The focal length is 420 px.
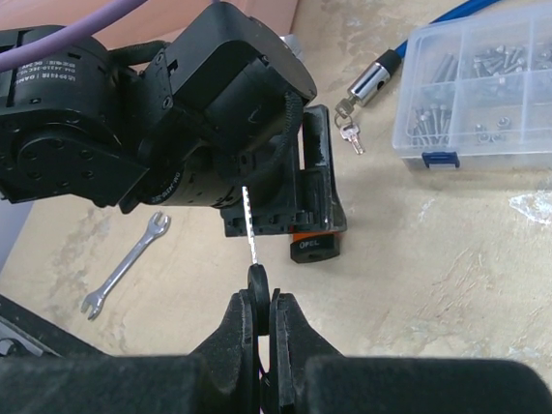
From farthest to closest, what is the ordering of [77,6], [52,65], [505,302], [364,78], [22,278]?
[22,278]
[77,6]
[364,78]
[505,302]
[52,65]

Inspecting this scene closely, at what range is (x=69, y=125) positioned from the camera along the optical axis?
0.610 ft

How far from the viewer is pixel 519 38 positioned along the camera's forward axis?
13.60 inches

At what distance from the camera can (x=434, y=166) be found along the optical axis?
356 millimetres

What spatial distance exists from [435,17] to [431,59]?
0.100 m

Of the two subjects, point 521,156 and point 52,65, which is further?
point 521,156

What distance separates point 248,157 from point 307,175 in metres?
0.081

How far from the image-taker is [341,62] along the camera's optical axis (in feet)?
1.615

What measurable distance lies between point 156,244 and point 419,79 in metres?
0.358

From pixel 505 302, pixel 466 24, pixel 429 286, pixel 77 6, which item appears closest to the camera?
pixel 505 302

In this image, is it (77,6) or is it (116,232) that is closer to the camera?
(77,6)

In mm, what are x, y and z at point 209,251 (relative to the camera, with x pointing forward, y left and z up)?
(480, 77, -52)

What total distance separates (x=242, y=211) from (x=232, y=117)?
12.5 centimetres

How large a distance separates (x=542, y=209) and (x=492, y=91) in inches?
3.99

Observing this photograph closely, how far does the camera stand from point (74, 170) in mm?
200

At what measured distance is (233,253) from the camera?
0.461 meters

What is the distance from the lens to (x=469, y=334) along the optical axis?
315 mm

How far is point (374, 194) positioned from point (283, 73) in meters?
0.222

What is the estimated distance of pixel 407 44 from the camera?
0.435m

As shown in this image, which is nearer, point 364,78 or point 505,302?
point 505,302

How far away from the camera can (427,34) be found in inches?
15.51

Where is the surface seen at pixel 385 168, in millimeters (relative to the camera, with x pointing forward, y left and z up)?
(408, -105, 37)

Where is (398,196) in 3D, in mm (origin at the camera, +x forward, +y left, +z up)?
(389, -113, 9)
